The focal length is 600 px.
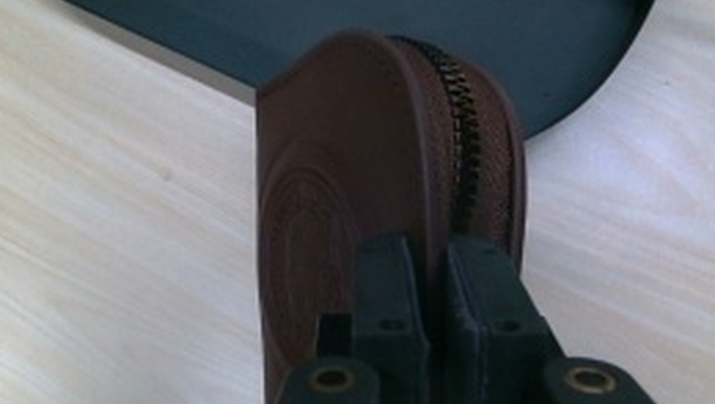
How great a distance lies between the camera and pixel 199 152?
0.267m

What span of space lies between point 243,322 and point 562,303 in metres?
0.137

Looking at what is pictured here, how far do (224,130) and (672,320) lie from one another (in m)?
0.203

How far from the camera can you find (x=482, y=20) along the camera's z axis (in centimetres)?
24.5

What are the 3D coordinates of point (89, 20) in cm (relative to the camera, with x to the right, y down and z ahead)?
(-12.0, -8.1, 27.7)

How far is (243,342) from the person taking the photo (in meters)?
0.264

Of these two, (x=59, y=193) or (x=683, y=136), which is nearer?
(x=683, y=136)

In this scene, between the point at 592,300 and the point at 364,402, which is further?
the point at 592,300

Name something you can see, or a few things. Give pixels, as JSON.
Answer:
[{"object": "pouch", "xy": [367, 166]}]

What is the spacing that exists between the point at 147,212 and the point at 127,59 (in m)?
0.069

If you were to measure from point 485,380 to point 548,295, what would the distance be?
0.178 m

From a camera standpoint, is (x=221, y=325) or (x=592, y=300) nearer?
(x=592, y=300)

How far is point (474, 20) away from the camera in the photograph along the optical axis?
0.246 metres

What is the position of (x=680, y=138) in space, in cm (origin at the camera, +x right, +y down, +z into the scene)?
(12.7, -2.5, 23.3)

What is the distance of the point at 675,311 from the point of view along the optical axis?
0.234 meters

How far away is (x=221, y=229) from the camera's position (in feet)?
0.872

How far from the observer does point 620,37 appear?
23.6 centimetres

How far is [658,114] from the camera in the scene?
0.235 meters
